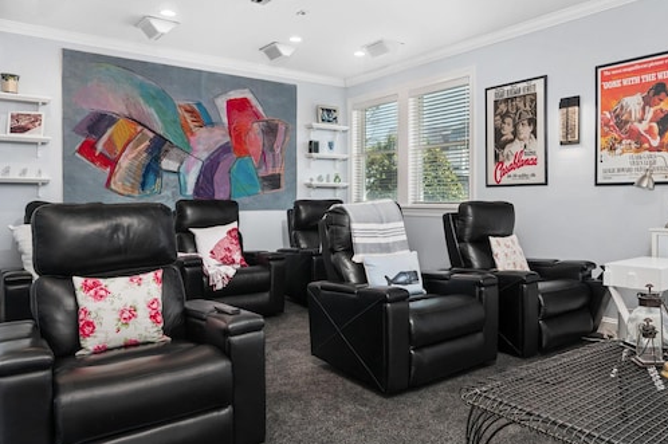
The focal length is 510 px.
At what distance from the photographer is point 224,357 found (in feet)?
6.97

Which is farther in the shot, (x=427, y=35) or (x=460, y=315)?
(x=427, y=35)

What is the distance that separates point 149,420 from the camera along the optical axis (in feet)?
6.30

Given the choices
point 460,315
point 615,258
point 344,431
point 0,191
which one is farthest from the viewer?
point 0,191

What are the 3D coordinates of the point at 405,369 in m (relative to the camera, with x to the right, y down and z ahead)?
(0.40, 0.81, 2.79)

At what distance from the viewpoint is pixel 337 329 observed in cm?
309

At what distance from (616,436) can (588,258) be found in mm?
3123

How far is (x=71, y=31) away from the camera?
5.01 meters

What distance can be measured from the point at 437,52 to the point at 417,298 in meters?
3.25

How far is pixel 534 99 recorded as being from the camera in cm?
450

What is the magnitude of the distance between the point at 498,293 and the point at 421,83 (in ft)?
10.0

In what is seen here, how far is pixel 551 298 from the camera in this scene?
11.3 feet

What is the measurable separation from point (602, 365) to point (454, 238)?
217 cm

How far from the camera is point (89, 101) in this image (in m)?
5.15

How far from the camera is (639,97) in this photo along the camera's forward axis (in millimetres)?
3748

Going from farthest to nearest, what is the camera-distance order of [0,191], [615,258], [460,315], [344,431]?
[0,191], [615,258], [460,315], [344,431]

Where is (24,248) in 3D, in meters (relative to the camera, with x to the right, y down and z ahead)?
(-2.37, 0.20, 4.07)

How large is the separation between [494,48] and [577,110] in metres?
1.13

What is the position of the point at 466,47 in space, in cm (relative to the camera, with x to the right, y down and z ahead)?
(136, -179, 511)

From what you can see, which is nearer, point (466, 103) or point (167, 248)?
point (167, 248)

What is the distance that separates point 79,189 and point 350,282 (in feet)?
10.7

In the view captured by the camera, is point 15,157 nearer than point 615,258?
No

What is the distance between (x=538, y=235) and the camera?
4533mm
